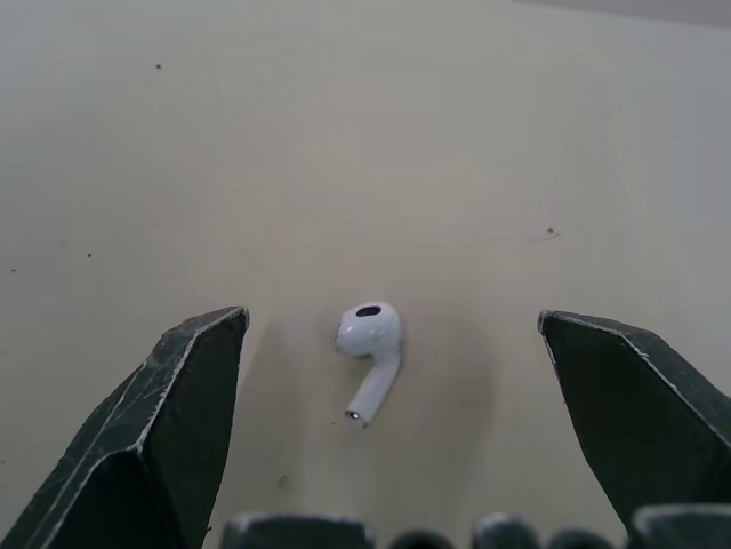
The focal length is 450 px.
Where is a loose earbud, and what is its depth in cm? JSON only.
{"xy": [368, 344], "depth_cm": 11.2}
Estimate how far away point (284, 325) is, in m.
0.115
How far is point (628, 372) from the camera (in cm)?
7.2
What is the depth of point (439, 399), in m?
0.107
